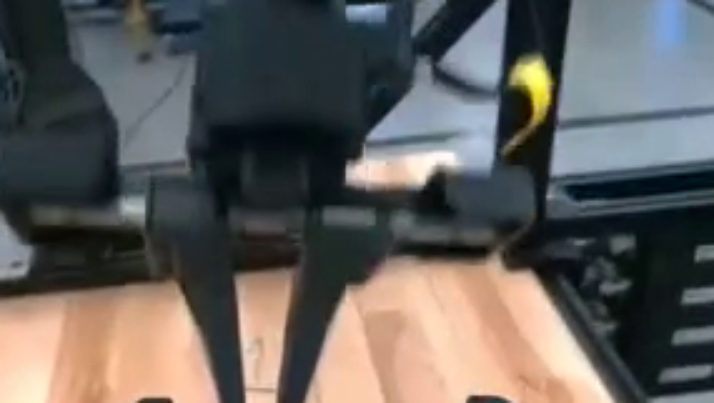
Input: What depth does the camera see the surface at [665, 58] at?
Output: 329.4 centimeters.
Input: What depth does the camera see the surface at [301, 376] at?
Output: 26.8 centimeters.
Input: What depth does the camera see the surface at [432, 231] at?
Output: 30.7 centimeters.
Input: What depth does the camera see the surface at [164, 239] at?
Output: 26.2 centimeters.
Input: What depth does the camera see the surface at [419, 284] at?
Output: 63.9 centimeters.
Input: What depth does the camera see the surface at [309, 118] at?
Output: 23.5 centimeters.
